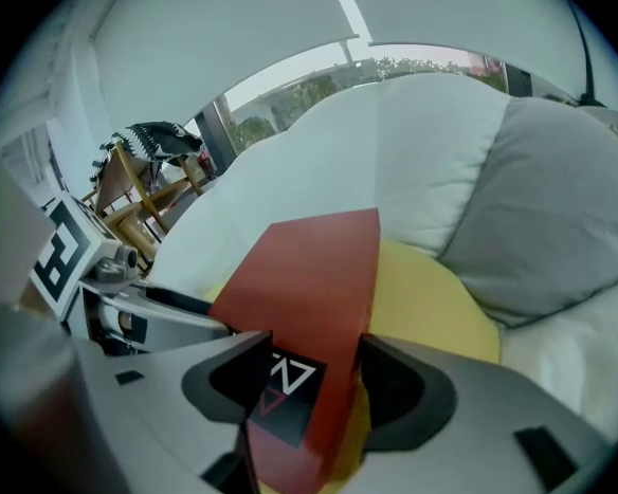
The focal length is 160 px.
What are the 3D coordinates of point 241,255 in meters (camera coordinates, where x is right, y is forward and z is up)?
(-0.142, 0.326, -0.017)

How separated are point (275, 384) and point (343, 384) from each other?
0.135 ft

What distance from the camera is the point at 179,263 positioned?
0.27 metres

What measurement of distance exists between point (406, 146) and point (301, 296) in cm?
25.7

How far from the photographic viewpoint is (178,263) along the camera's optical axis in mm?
268

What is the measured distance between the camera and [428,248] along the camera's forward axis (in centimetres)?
19.7

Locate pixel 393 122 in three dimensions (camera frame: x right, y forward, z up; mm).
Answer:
(137, 211, 211)

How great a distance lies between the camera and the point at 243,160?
38.7 centimetres

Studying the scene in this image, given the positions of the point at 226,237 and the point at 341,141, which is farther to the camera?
the point at 226,237

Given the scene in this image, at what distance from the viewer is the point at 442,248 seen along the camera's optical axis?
182mm

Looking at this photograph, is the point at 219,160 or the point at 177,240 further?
the point at 219,160

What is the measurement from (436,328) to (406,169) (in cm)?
21.1

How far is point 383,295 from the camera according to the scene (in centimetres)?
16.4

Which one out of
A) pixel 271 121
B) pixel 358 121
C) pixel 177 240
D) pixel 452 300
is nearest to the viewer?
pixel 452 300

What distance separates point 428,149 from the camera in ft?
0.57

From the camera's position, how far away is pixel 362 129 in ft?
0.81

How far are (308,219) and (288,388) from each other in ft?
0.47

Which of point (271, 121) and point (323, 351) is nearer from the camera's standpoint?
point (323, 351)

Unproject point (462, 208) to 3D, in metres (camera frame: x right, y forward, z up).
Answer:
(0.196, 0.153, 0.052)

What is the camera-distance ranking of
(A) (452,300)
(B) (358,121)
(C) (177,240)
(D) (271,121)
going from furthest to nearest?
1. (D) (271,121)
2. (C) (177,240)
3. (B) (358,121)
4. (A) (452,300)

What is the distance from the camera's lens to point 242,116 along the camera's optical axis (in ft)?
2.43

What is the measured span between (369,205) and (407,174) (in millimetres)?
81

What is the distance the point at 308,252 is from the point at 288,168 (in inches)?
10.24
